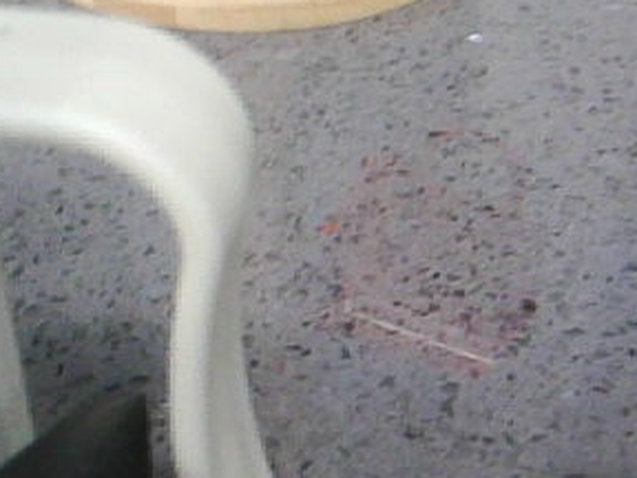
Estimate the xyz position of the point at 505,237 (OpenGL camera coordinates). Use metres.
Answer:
(0.036, 0.000, -0.207)

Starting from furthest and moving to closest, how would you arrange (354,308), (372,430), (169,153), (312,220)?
(312,220)
(354,308)
(372,430)
(169,153)

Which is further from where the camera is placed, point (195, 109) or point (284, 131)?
point (284, 131)

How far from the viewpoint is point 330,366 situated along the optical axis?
0.592 ft

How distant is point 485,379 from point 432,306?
0.02 metres

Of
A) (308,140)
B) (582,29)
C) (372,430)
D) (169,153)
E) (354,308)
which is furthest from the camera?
(582,29)

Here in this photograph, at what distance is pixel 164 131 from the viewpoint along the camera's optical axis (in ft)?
0.28

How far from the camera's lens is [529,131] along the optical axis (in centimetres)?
23.8

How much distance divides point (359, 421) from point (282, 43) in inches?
5.07

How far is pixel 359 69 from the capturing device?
10.30 inches

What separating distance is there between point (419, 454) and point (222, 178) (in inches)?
3.39

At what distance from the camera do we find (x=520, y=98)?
0.25m

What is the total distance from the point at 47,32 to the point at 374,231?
12.3 cm

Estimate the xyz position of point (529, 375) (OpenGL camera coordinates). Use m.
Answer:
(0.035, -0.022, -0.177)

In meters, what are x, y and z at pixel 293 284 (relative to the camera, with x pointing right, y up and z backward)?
(-0.004, -0.008, -0.198)

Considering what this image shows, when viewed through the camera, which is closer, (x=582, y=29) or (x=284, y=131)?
(x=284, y=131)

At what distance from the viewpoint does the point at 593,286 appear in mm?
195

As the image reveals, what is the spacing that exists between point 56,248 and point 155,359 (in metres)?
0.04

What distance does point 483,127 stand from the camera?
0.786 feet

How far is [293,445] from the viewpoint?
0.17 meters

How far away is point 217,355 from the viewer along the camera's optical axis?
0.10 m

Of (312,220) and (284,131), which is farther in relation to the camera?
(284,131)

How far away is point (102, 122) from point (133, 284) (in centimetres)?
11.7
